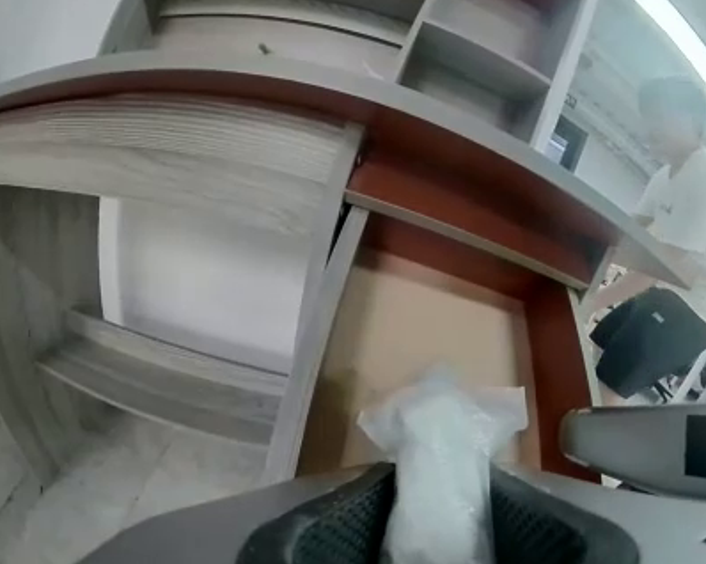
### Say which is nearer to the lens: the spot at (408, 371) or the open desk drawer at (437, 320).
spot at (408, 371)

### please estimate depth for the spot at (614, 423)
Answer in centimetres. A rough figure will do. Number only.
6

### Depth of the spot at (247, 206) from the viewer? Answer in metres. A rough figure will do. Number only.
0.17

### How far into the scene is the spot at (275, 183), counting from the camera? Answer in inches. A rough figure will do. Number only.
6

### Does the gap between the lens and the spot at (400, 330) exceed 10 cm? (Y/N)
Y

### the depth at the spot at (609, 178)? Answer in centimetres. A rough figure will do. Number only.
243

